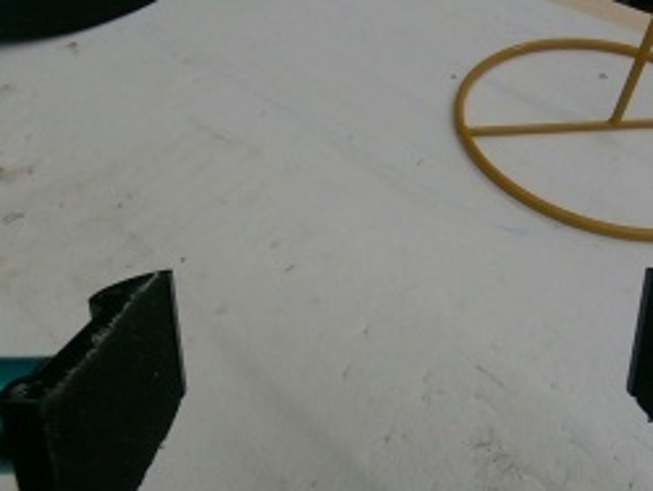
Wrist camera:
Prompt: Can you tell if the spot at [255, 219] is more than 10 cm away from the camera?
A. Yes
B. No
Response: A

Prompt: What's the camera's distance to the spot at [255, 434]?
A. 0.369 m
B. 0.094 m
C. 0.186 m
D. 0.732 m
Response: C

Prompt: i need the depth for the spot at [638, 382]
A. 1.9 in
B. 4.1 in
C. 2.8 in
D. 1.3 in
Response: B

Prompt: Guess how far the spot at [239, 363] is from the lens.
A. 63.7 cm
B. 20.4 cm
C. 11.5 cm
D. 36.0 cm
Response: B

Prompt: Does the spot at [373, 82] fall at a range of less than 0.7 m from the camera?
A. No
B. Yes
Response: B

